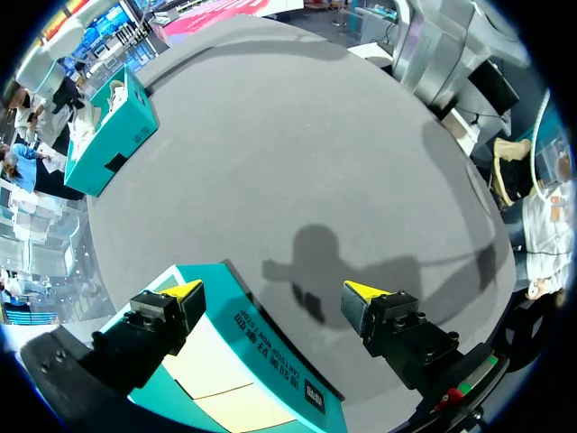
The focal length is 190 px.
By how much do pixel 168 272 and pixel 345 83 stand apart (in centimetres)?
51.6

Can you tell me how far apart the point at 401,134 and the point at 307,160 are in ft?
0.740

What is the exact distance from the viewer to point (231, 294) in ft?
0.806

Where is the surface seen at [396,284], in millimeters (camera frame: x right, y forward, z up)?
(197, 274, -119)

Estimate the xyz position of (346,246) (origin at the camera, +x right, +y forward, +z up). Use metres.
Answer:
(0.104, 0.297, -0.050)

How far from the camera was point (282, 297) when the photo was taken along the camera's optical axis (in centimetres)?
28.9

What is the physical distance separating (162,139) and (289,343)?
0.525m

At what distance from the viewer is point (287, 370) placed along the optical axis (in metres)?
0.200

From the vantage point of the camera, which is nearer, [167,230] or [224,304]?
[224,304]

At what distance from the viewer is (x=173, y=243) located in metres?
0.324

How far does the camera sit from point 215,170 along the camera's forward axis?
1.135 feet

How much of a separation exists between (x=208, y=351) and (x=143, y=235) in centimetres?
27.2

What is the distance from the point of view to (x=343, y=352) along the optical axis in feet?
0.848

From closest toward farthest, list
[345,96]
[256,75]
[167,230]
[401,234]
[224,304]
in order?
1. [224,304]
2. [401,234]
3. [167,230]
4. [345,96]
5. [256,75]

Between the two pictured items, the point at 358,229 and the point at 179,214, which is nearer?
the point at 358,229

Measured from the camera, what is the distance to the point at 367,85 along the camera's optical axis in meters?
0.364

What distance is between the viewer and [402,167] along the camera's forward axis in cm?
31.4

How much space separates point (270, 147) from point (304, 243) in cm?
18.8

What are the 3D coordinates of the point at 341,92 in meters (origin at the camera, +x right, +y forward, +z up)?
(0.136, 0.362, 0.288)

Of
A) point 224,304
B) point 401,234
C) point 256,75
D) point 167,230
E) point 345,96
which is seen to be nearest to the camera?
point 224,304

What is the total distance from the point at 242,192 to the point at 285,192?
7.7cm

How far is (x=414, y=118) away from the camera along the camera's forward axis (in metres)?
0.335
